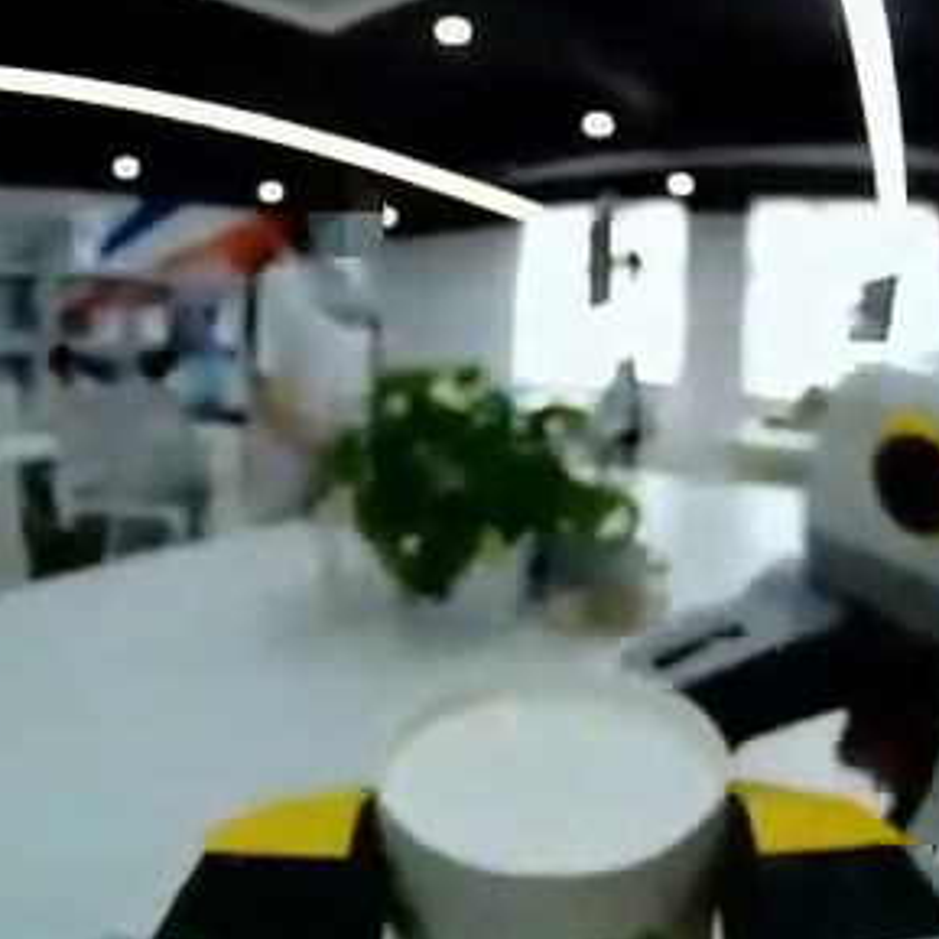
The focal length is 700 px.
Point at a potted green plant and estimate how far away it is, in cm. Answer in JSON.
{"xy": [459, 482], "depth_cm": 71.3}
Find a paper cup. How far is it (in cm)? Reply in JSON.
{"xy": [547, 804], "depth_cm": 8.7}
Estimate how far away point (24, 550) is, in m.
2.210
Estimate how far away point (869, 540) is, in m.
0.156
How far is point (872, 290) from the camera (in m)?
2.654
